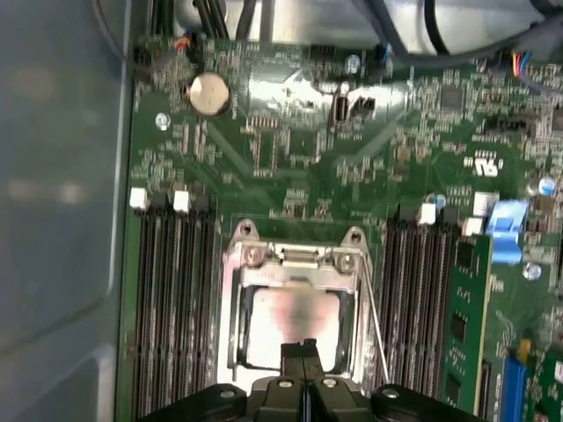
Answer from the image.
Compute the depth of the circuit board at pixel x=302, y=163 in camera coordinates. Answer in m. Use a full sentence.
From the lens, the circuit board at pixel x=302, y=163 is about 0.178m away.

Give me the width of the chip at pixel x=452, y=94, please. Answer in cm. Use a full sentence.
A grasp on the chip at pixel x=452, y=94 requires a jaw opening of about 1.1cm.

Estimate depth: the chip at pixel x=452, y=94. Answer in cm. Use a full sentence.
Seen from the camera, the chip at pixel x=452, y=94 lies at a depth of 17.7cm.

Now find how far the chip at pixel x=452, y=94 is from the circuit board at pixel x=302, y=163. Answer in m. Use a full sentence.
The Euclidean distance from the circuit board at pixel x=302, y=163 to the chip at pixel x=452, y=94 measures 0.084m.

